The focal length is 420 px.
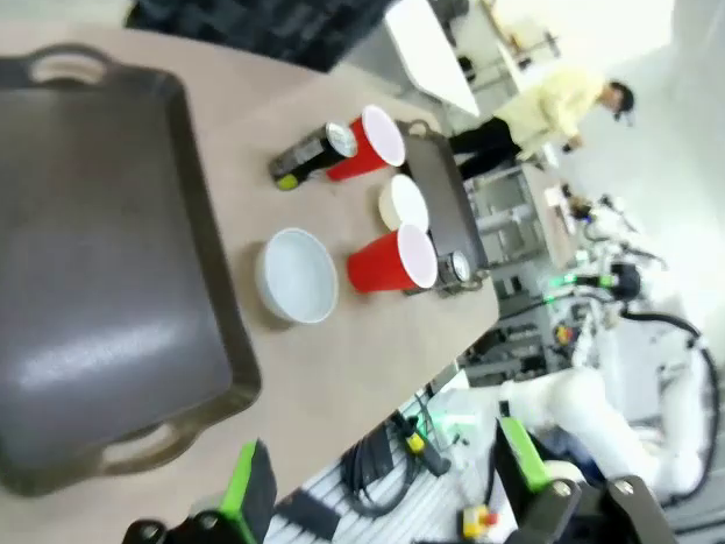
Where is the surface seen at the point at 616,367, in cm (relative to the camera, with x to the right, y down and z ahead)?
(147.2, 54.4, 210.1)

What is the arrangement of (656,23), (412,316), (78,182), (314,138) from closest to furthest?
(78,182), (314,138), (412,316), (656,23)

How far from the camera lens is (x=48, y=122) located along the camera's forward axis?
0.315m

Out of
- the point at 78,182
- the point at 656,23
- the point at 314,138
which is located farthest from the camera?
the point at 656,23

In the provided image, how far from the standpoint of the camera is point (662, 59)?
3107 millimetres

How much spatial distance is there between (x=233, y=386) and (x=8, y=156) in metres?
0.333

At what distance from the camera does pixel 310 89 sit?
717mm

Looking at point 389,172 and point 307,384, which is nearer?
point 307,384

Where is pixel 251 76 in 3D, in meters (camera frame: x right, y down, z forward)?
(-0.172, -0.308, 0.600)

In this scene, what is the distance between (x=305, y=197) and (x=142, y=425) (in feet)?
1.332

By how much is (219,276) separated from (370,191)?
42.0 centimetres

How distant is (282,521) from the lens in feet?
1.946

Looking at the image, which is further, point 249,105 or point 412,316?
point 412,316

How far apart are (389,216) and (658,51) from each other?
4312 mm

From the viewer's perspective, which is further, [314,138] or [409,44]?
[409,44]

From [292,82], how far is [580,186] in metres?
4.199

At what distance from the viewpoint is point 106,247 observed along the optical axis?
35.5 cm

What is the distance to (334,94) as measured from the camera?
781 mm

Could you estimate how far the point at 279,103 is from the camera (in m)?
0.639

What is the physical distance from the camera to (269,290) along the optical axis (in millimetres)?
476

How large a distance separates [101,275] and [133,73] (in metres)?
0.233

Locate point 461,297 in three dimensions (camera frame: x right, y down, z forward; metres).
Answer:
(0.239, 0.061, 1.000)

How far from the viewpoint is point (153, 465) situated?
0.317 metres
